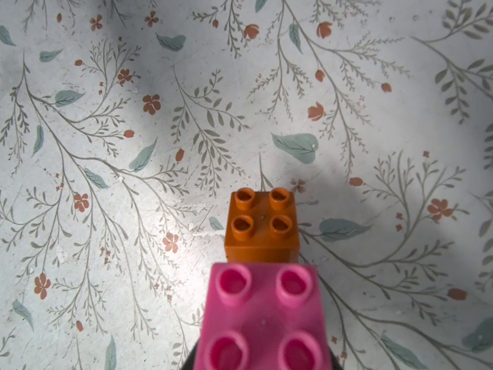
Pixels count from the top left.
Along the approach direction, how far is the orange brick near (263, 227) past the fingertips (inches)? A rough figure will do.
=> Roughly 1in
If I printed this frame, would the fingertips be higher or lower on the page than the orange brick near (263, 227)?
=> Lower
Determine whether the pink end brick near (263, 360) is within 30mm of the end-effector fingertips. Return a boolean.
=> False
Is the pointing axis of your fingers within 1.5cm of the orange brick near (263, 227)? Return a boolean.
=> False
